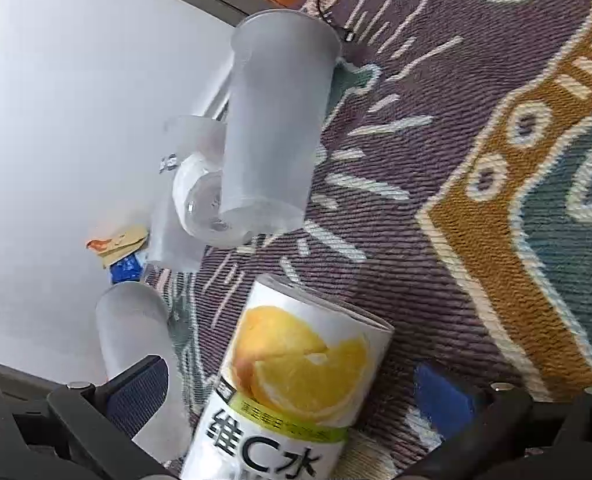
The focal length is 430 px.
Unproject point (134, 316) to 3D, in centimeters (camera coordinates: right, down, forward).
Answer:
(-15.4, 7.2, 38.9)

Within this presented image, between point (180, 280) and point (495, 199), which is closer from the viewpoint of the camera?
point (495, 199)

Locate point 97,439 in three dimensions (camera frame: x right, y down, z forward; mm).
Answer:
(-35, 35, 65)

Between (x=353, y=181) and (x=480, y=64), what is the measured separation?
99 mm

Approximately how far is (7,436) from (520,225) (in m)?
0.162

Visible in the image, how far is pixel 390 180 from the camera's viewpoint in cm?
22.1

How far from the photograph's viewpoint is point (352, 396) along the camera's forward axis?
152 millimetres

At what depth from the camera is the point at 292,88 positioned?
0.900ft

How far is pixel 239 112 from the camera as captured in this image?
0.288 metres

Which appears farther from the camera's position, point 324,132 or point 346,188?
point 324,132

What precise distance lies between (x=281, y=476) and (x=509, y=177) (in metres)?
0.144

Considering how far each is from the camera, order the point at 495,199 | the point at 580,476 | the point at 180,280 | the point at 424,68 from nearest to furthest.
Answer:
the point at 580,476, the point at 495,199, the point at 424,68, the point at 180,280

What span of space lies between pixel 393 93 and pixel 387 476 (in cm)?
20.6

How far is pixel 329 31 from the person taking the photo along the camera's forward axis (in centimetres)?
29.0

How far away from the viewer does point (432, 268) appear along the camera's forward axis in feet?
0.575

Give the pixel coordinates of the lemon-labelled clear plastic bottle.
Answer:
(292,392)

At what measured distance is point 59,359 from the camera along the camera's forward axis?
242.2cm

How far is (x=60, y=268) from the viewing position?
6.726 ft
